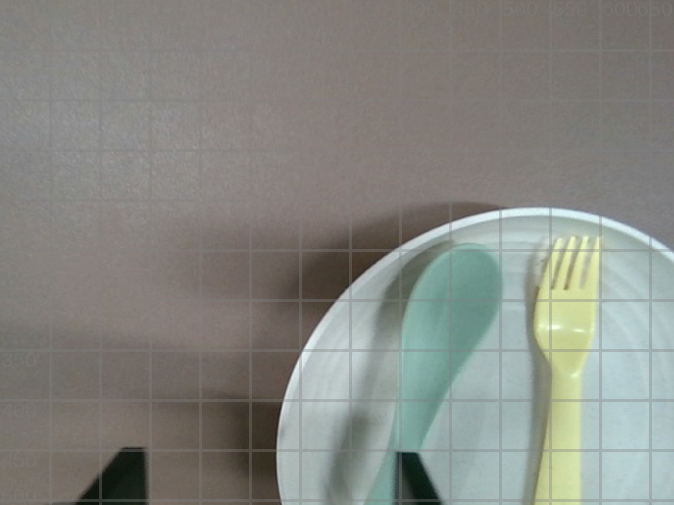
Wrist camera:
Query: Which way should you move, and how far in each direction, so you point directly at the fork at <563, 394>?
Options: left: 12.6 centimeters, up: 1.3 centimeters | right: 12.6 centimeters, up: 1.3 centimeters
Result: right: 12.6 centimeters, up: 1.3 centimeters
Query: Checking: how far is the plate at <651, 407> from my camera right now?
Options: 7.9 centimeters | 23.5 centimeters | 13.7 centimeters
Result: 23.5 centimeters
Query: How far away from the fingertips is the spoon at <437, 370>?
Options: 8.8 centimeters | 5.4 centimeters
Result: 8.8 centimeters
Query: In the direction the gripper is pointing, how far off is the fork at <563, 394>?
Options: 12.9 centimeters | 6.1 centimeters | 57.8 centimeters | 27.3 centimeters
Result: 6.1 centimeters
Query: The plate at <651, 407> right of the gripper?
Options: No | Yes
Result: Yes
